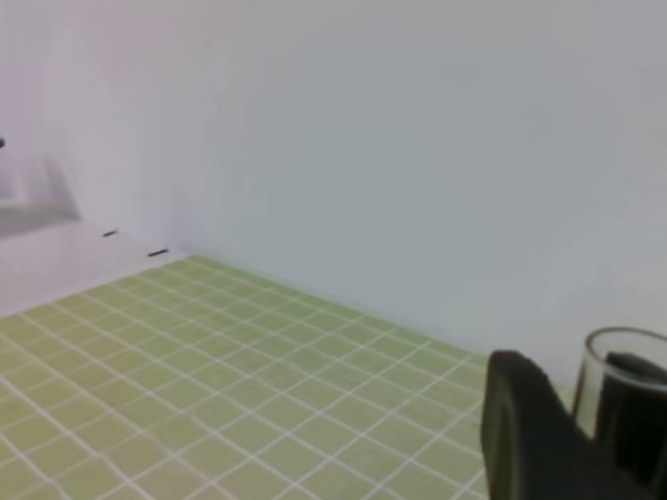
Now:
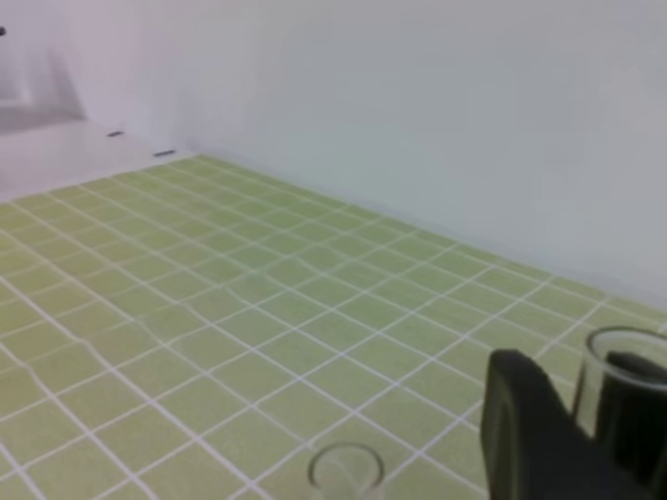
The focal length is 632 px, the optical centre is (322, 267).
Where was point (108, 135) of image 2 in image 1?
[103, 236]
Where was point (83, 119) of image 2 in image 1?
[78, 219]
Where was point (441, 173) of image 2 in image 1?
[412, 277]
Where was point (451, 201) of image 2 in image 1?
[422, 302]
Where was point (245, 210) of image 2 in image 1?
[237, 313]
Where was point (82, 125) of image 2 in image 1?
[77, 226]
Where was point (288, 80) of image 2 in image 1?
[272, 193]
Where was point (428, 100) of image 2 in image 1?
[397, 216]
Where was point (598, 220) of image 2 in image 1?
[549, 321]
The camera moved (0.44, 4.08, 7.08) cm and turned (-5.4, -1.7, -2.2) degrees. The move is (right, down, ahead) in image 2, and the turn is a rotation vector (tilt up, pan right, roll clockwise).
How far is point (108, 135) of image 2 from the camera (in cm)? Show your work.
Same point in image 1: (103, 236)
Lens distortion: small
Corrected for the turn = (103, 236) rotated by (5.4, 1.7, 2.2) degrees = (124, 168)
Disparity in y = 168 - 135 = 33 px
Pixels from centre = 168 - 267 = -99 px
Depth = (focal length · move down - pixels from centre · move ahead) / disparity = (632 · 4.08 - (-99) · 7.08) / 33 = (2578.56 - (-700.92)) / 33 = 3279.48 / 33 = 99.4 cm
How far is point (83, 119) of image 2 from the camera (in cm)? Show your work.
Same point in image 1: (78, 219)
Lens distortion: small
Corrected for the turn = (78, 219) rotated by (5.4, 1.7, 2.2) degrees = (100, 150)
Disparity in y = 150 - 119 = 31 px
Pixels from centre = 150 - 267 = -117 px
Depth = (focal length · move down - pixels from centre · move ahead) / disparity = (632 · 4.08 - (-117) · 7.08) / 31 = (2578.56 - (-828.36)) / 31 = 3406.92 / 31 = 109.9 cm
